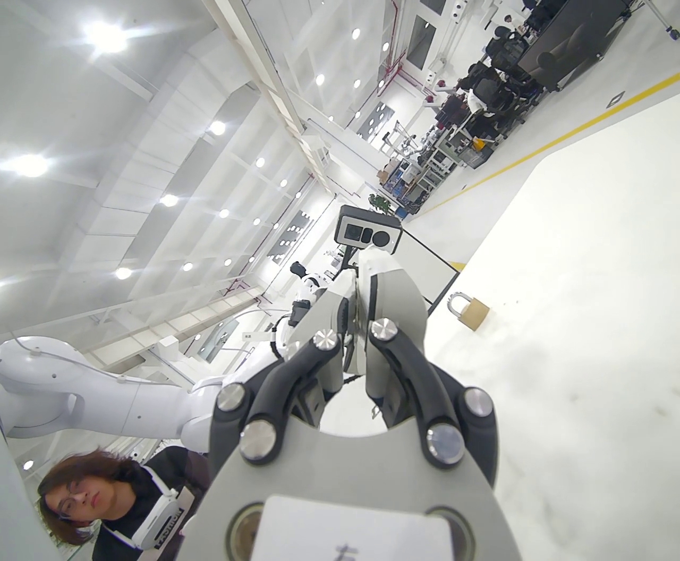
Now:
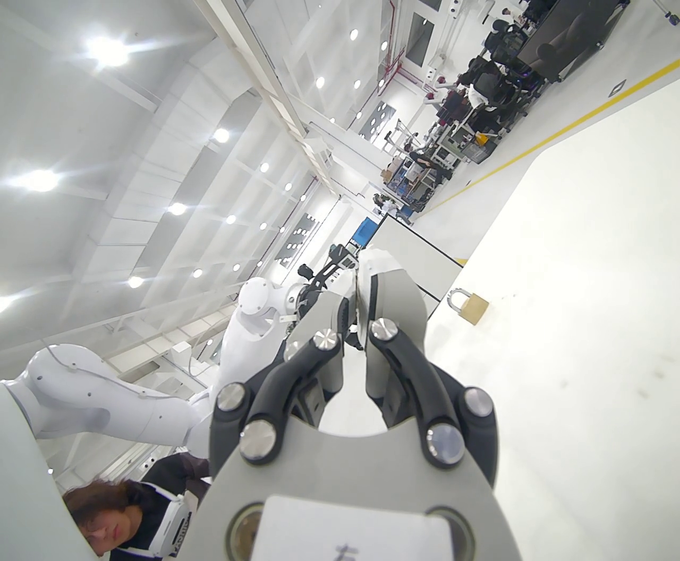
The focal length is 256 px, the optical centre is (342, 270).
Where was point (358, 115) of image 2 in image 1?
[357, 114]
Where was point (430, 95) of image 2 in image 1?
[429, 98]
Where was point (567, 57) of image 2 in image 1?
[567, 66]
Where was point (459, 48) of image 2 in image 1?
[460, 53]
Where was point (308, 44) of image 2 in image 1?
[310, 40]
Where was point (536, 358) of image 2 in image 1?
[542, 368]
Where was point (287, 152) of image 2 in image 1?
[284, 148]
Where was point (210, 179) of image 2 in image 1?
[204, 172]
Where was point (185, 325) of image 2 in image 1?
[173, 319]
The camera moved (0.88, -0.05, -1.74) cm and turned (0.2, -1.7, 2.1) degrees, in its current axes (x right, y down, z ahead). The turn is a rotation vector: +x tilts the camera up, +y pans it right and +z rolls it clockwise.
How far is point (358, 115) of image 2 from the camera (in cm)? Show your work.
Same point in image 1: (357, 114)
Lens distortion: small
Without the rotation = (357, 114) rotated by (-0.2, 1.7, -2.1) degrees = (359, 114)
Disparity in x = 359 - 358 = 1 px, too small to triangulate
Estimated depth ~ 621.5 cm
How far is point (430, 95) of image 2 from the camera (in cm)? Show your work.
Same point in image 1: (429, 98)
Lens distortion: small
Without the rotation = (429, 98) rotated by (-0.2, 1.7, -2.1) degrees = (431, 94)
Disparity in x = 431 - 430 = 1 px, too small to triangulate
Estimated depth ~ 572.5 cm
